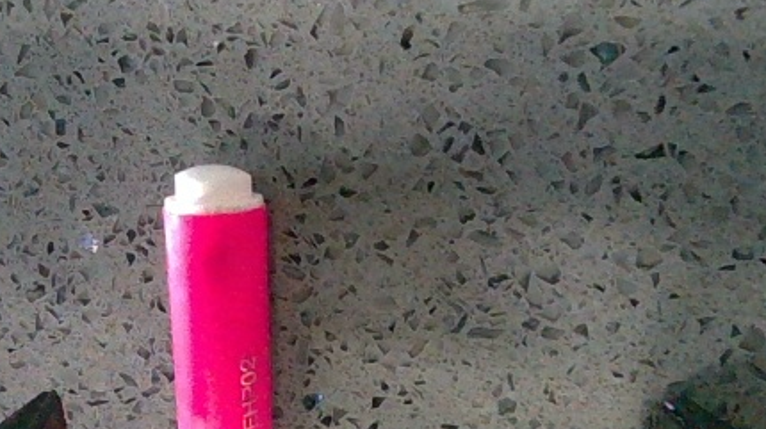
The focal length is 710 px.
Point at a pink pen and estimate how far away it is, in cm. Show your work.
Position in the image: (212, 214)
Edges: (178, 422), (269, 420)
Size in the image = sqrt((269 - 178)^2 + (422 - 420)^2) = 91 px
Physical size ≈ 1.4 cm
Depth = focal length * physical size / size in the image = 710 * 1.4 / 91 = 10.9 cm
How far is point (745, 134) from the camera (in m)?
0.092
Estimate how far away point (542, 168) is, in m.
0.100
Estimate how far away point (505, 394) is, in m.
0.108
